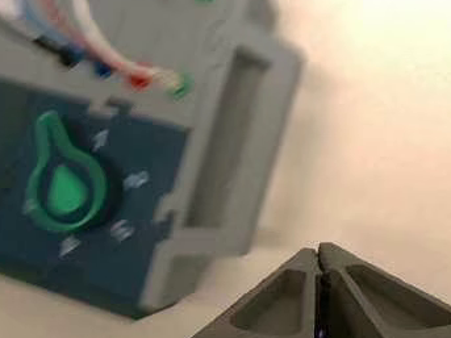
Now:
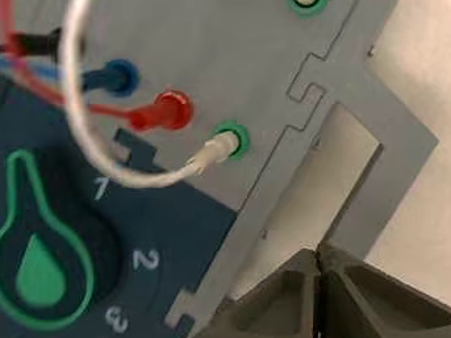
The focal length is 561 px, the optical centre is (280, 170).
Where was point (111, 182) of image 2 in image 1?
[106, 133]
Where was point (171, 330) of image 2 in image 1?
[158, 227]
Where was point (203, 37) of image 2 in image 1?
[151, 29]
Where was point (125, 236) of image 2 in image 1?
[121, 169]
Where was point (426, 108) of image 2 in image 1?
[318, 80]
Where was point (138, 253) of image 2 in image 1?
[132, 175]
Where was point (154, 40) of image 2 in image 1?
[122, 38]
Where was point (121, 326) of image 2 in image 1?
[128, 233]
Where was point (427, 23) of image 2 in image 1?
[304, 27]
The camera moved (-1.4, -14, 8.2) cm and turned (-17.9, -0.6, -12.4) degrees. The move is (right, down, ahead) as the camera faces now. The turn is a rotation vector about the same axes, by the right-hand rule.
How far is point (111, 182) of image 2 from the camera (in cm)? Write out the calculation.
Same point in image 1: (106, 133)
Lens distortion: small
With the camera's turn undone = (106, 133) rotated by (17.9, 0.6, 12.4) degrees = (131, -92)
Disparity in y = -92 − 182 = -274 px
Pixels from centre = -92 − 170 = -262 px
Depth = (focal length × move down − pixels from centre × move ahead) ÷ disparity = (561 × (-14) − (-262) × 8.2) ÷ (-274) = (-7854 − (-2148.4)) ÷ (-274) = -5705.6 ÷ (-274) = 20.8 cm
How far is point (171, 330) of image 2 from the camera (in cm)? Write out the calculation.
Same point in image 1: (158, 227)
Lens distortion: small
With the camera's turn undone = (158, 227) rotated by (17.9, 0.6, 12.4) degrees = (171, 23)
Disparity in y = 23 − 330 = -307 px
Pixels from centre = 23 − 170 = -147 px
Depth = (focal length × move down − pixels from centre × move ahead) ÷ disparity = (561 × (-14) − (-147) × 8.2) ÷ (-307) = (-7854 − (-1205.4)) ÷ (-307) = -6648.6 ÷ (-307) = 21.7 cm
